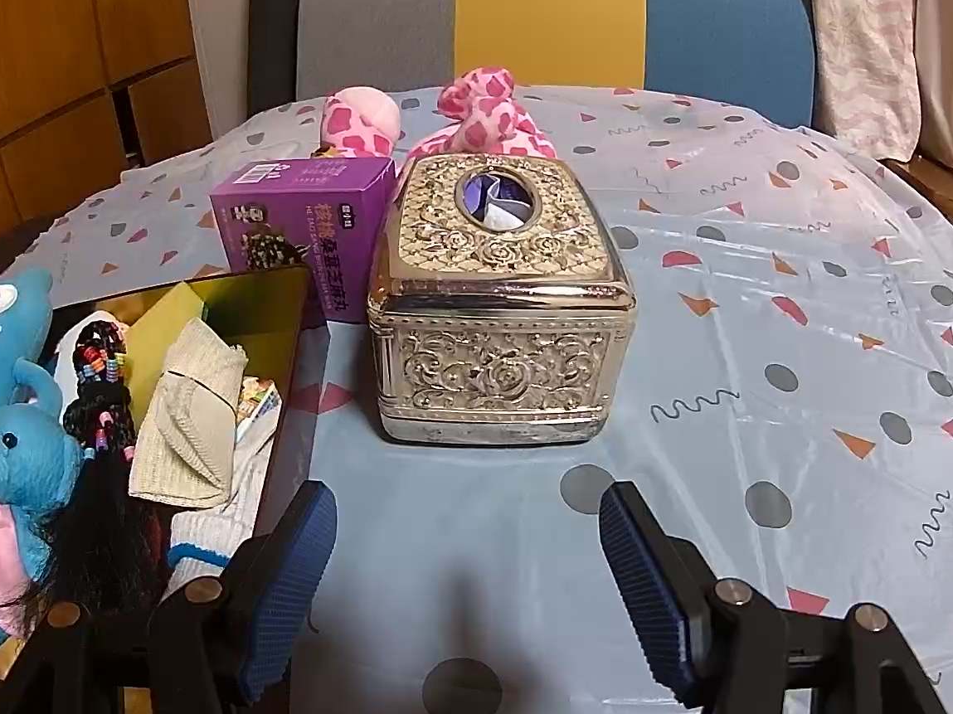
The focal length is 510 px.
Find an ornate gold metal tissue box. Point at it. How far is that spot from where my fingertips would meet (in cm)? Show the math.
Where the fingertips would meet: pixel (470, 492), depth: about 12.9 cm
Ornate gold metal tissue box: pixel (503, 321), depth: about 21.4 cm
Ahead = object depth - fingertip depth = 21.4 - 12.9 = 8.5 cm
Right of the fingertips: about 1.4 cm
Down from the fingertips: about -4.9 cm
Total distance = sqrt(ahead^2 + right^2 + down^2) = sqrt(8.5^2 + 1.4^2 + (-4.9)^2) = 9.9 cm
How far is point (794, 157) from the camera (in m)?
0.53
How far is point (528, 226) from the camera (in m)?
0.24
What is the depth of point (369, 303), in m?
0.22
